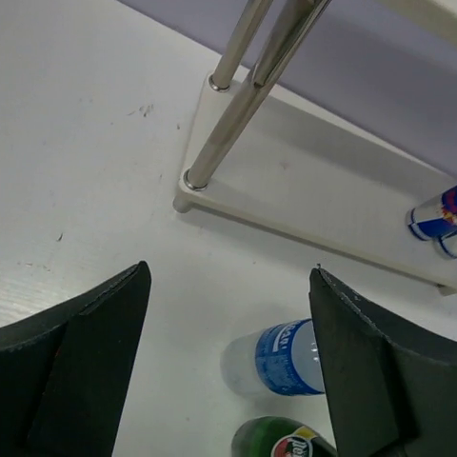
[request] Are your fingers closer to the shelf leg near [296, 19] or the Perrier bottle near [265, 437]?
[reply] shelf leg
[request] What distance along the pointing axis separates the jaws from the small Pocari Sweat bottle near [275, 359] in cm? Round it. Leave out the unit.
[reply] 4
[request] Sideways move to line up with the small Pocari Sweat bottle near [275, 359], please. Use cm. Round it. Leave out the unit. Use signs: + is right.
[reply] 3
